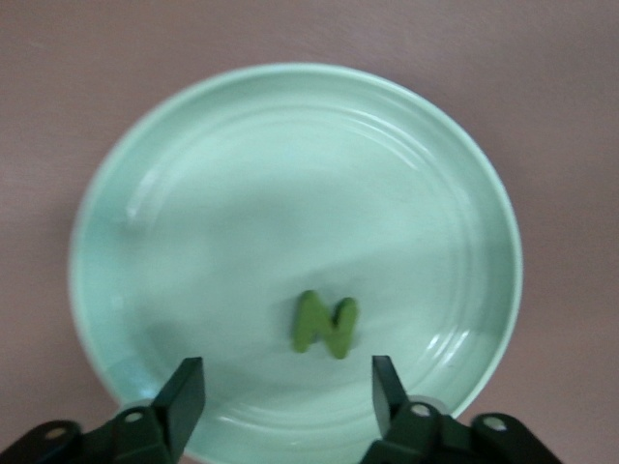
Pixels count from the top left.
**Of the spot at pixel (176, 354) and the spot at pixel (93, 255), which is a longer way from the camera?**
the spot at pixel (176, 354)

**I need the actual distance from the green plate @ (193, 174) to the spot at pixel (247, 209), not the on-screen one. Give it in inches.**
1.1 inches

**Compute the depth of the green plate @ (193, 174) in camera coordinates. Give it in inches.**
6.7 inches

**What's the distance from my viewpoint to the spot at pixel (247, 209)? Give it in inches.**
6.9 inches

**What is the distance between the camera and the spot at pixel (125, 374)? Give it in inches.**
6.9 inches

